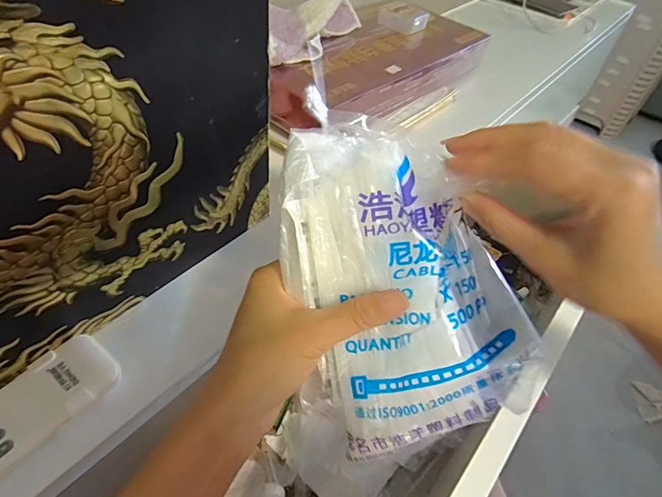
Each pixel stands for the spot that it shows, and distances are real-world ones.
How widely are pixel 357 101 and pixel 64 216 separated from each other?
0.30 m

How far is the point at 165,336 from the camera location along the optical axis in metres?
0.29

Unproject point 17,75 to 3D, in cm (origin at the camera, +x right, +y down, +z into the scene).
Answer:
(-13.5, -7.4, 17.7)

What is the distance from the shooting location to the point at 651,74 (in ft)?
6.50

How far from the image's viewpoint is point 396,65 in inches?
18.94

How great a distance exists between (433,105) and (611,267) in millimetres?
372

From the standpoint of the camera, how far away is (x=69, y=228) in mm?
230

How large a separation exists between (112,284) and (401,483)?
28.6 cm

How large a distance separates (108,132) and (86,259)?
79mm

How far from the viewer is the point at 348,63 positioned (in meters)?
0.48

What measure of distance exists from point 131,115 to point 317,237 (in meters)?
0.12

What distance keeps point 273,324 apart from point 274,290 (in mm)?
22

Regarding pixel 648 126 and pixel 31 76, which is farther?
pixel 648 126

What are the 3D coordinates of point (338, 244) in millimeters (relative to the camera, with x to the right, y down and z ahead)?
(4, -3, 253)

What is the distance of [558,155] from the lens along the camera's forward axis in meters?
0.20

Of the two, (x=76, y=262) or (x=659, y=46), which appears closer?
(x=76, y=262)

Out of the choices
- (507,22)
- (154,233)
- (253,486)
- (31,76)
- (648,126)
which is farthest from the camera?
(648,126)

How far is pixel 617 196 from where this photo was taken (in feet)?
0.65

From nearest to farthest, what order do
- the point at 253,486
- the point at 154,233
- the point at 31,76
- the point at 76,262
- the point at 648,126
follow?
the point at 31,76
the point at 76,262
the point at 154,233
the point at 253,486
the point at 648,126

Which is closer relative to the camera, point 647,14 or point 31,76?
point 31,76

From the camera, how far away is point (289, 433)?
39.0 cm

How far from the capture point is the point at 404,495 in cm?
36.4

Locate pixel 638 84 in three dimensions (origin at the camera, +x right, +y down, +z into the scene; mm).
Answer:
(1432, -766, 2043)
